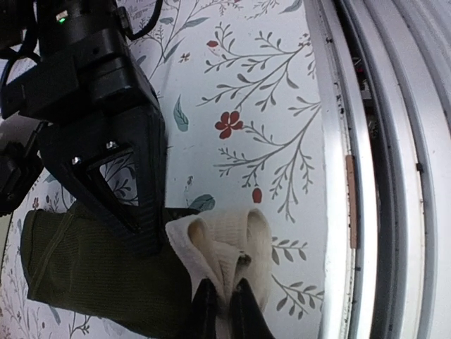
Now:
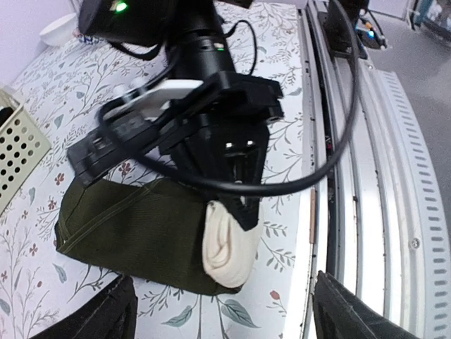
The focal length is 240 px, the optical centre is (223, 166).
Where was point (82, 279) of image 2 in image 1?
[72, 322]
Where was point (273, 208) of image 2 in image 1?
[281, 212]
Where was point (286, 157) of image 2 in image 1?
[294, 114]
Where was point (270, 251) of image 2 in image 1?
[281, 288]
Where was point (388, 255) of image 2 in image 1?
out of view
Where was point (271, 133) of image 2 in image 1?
[264, 77]
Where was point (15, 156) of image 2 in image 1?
out of view
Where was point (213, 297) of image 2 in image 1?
out of view
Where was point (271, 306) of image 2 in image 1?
out of view
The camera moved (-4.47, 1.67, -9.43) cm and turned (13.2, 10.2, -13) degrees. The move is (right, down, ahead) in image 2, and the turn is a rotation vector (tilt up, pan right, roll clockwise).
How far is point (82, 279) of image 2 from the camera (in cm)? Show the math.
Same point in image 1: (72, 322)
Lens distortion: too large to triangulate
Estimated depth: about 18.3 cm
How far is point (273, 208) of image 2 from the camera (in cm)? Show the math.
Same point in image 1: (281, 212)
Lens distortion: small
Without the rotation = (281, 212) rotated by (-13.2, -10.2, 13) degrees = (221, 279)
Parallax in y = 279 - 208 = 71 px
Pixels from centre = 279 - 166 = 113 px
Depth = (focal length * move down - pixels from centre * move ahead) / parallax = (240 * 1.67 - 113 * (-9.43)) / 71 = (400.8 - (-1065.59)) / 71 = 1466.39 / 71 = 20.7 cm
